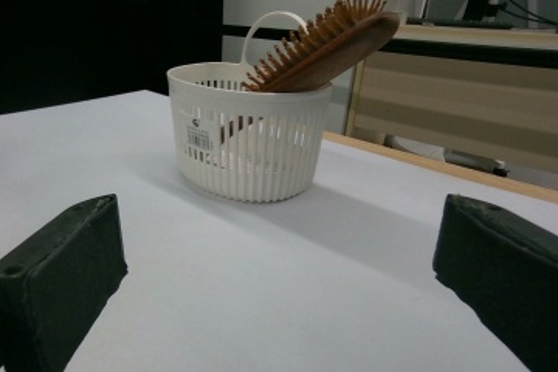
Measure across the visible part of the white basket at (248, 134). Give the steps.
Actual span: about 14.1 cm
Edge pixels: (172, 119), (329, 100)
Apparent span = sqrt((329 - 172)^2 + (119 - 100)^2) = 158 px
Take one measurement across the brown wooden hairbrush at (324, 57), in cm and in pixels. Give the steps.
Actual span: about 3.9 cm
Edge pixels: (306, 30), (336, 75)
Apparent span = sqrt((336 - 306)^2 + (75 - 30)^2) = 54 px
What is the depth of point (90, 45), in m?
1.381
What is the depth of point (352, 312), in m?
0.197
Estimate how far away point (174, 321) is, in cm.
18.7
